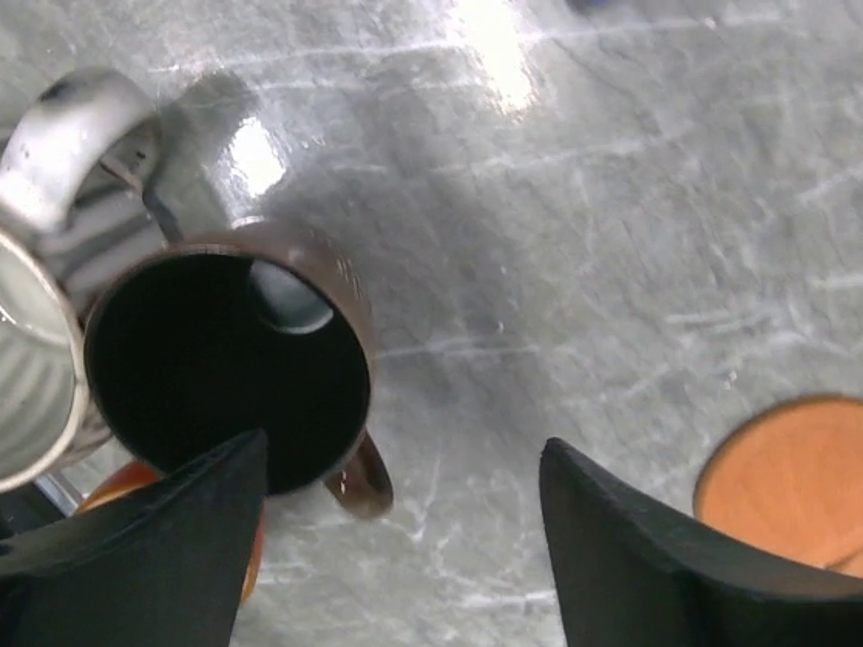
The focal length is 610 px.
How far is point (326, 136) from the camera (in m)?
0.200
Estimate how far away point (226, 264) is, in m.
0.204
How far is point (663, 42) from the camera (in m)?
0.189
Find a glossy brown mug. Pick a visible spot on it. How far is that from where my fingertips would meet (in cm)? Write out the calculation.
Where the fingertips would meet: at (401, 446), depth: about 14.9 cm
Glossy brown mug: at (236, 331), depth: about 21.4 cm
Ahead = object depth - fingertip depth = 21.4 - 14.9 = 6.5 cm
Right of the fingertips: about -6.1 cm
Down from the fingertips: about -3.3 cm
Straight-line distance = sqrt(ahead^2 + right^2 + down^2) = sqrt(6.5^2 + (-6.1)^2 + (-3.3)^2) = 9.5 cm
